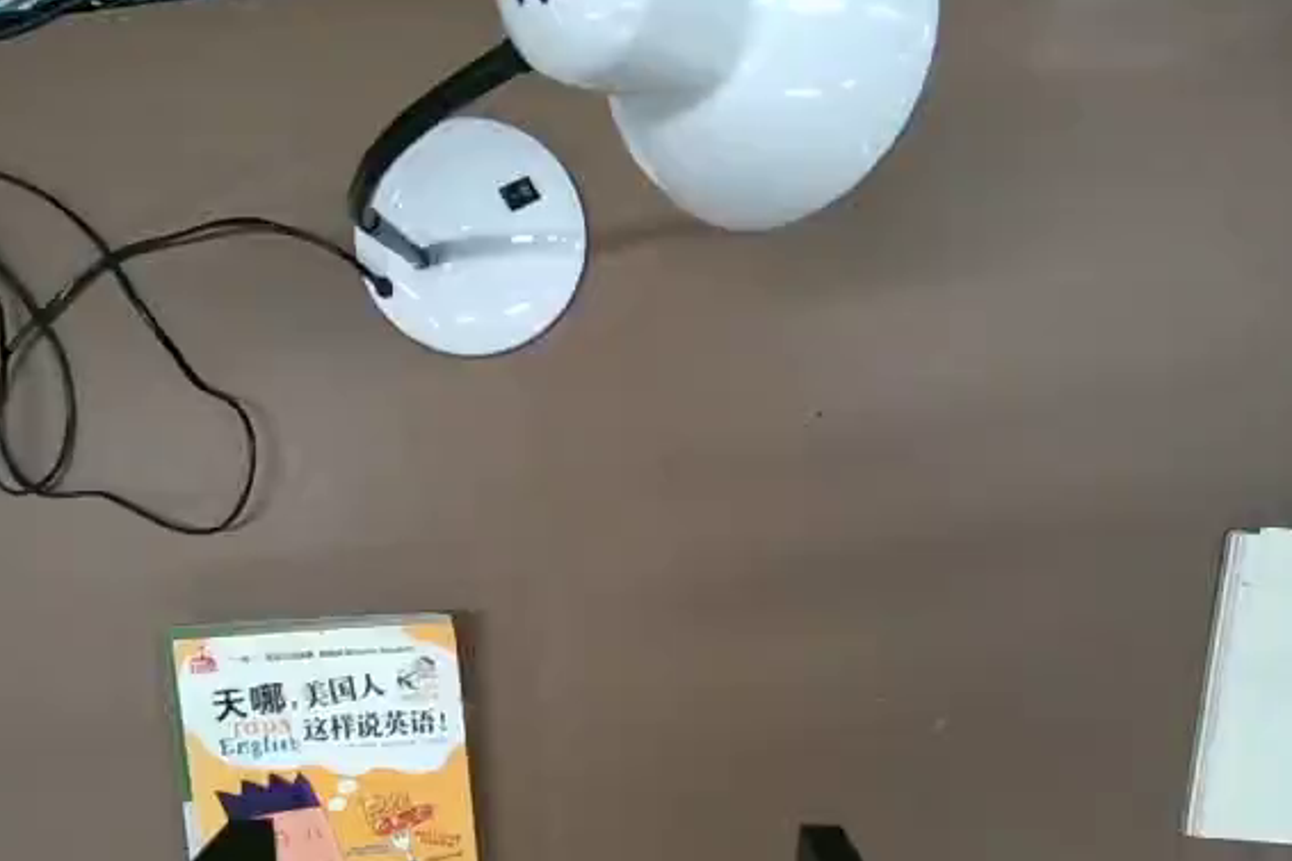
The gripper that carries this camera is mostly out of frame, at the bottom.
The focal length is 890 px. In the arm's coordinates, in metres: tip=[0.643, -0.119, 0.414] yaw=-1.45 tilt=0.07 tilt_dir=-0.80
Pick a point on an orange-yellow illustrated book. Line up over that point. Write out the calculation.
Orange-yellow illustrated book: at (318, 725)
Where the gripper would land: (550, 573)
Offset right in the picture ≈ -0.144 m
Offset up in the picture ≈ -0.088 m
Picture right, in the arm's axes = (cos(yaw), sin(yaw)) = (cos(-1.45), sin(-1.45)) = (0.121, -0.993)
Picture up, in the arm's axes = (-sin(yaw), cos(yaw)) = (0.993, 0.121)
Move = offset right × picture right + offset up × picture up = -0.144 × (0.121, -0.993) + (-0.088) × (0.993, 0.121) = (-0.105, 0.132) m
Target = tip + move = (0.643, -0.119) + (-0.105, 0.132) = (0.538, 0.013) m
Length of the move = √((-0.105)² + 0.132²) = 0.169 m
Lined up before the move (within 0.02 m)? 0.169 ≥ 0.02, so no
